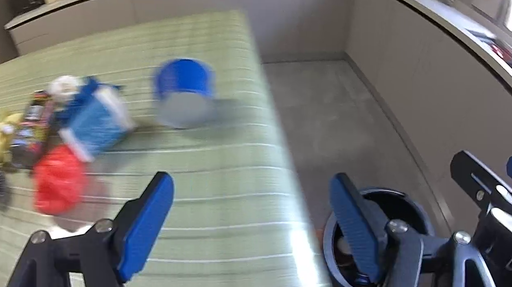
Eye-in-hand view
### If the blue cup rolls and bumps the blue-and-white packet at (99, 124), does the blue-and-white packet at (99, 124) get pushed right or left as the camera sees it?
left

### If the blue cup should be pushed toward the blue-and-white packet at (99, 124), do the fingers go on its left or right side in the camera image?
right

